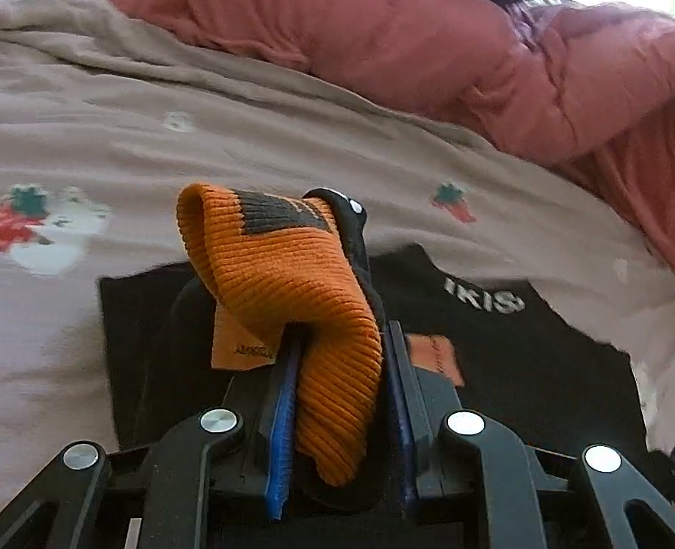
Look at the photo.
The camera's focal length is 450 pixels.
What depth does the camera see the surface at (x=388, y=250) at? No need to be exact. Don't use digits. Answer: forty centimetres
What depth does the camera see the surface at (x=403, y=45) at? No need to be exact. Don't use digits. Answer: fifty centimetres
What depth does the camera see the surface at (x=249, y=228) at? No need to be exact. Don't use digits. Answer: ten centimetres
